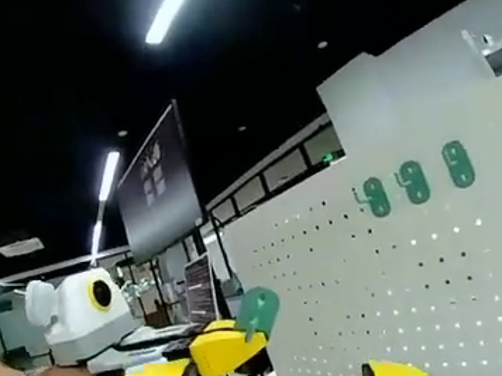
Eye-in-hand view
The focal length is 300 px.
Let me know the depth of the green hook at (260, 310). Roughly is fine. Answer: Estimated at 19 cm.
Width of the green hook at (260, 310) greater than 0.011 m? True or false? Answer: true
